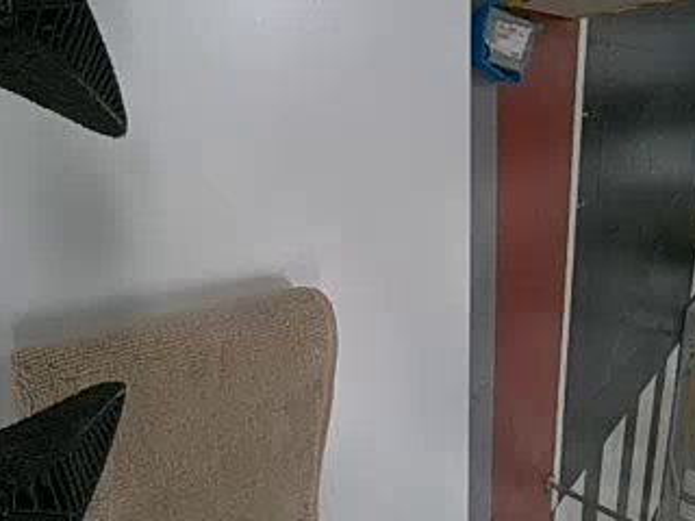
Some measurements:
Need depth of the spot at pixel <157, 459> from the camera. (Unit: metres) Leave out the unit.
0.25

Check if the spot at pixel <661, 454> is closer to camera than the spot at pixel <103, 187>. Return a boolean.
false

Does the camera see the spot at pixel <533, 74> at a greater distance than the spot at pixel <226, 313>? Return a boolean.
true

